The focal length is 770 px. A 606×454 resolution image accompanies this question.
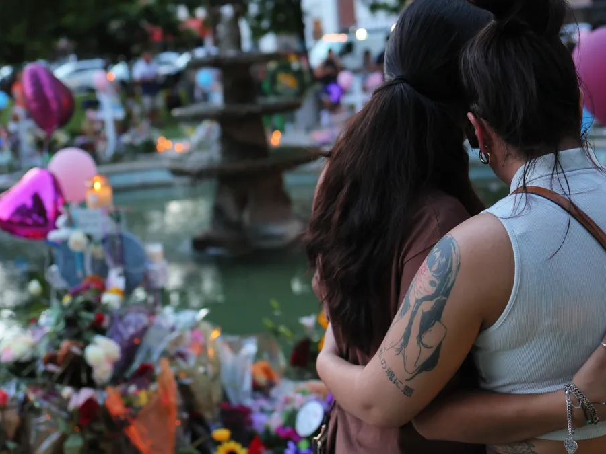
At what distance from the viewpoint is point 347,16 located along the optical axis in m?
36.7

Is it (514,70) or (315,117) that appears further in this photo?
(315,117)

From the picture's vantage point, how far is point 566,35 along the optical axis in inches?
55.2

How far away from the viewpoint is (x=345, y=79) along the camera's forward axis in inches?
561

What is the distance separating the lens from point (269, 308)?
5955 mm

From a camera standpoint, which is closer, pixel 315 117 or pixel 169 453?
pixel 169 453

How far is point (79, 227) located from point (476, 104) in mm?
3328

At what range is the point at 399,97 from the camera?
142cm

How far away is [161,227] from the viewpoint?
9148 millimetres

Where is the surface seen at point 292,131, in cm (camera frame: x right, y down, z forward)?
(-21, -191, 1540)

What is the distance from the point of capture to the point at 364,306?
1450 mm

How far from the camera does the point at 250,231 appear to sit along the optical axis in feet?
24.9

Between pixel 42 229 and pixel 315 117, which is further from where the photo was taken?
pixel 315 117

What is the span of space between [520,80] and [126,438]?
2091 millimetres

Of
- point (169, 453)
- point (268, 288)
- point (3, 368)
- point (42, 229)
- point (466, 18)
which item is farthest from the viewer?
point (268, 288)

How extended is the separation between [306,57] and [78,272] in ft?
36.1

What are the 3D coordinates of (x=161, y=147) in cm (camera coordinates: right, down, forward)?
(-259, -146, 1420)

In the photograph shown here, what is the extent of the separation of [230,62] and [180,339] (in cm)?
450

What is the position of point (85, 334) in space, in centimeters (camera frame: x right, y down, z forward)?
(-87, 43, 309)

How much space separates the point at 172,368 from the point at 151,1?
75.9ft

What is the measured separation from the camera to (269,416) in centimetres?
315

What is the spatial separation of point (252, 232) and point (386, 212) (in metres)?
6.21

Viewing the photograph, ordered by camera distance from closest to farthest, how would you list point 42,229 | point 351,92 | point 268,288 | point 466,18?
1. point 466,18
2. point 42,229
3. point 268,288
4. point 351,92
